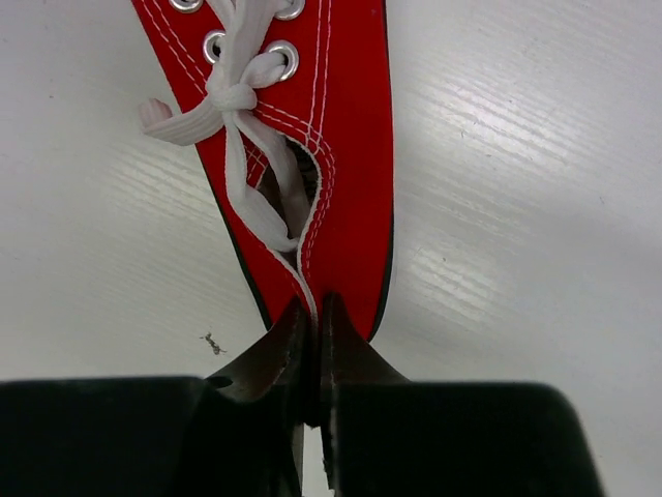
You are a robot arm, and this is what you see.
far object the point at (11, 314) vs the point at (645, 33)	the point at (11, 314)
more remote of the point at (49, 197) and the point at (606, 38)	the point at (49, 197)
d(the point at (627, 338), the point at (606, 38))	13 centimeters
depth to the point at (627, 338)	19 centimeters
sensor-to-point at (278, 120) distance	12 centimeters
the point at (66, 354) z distance from camera	21 centimeters
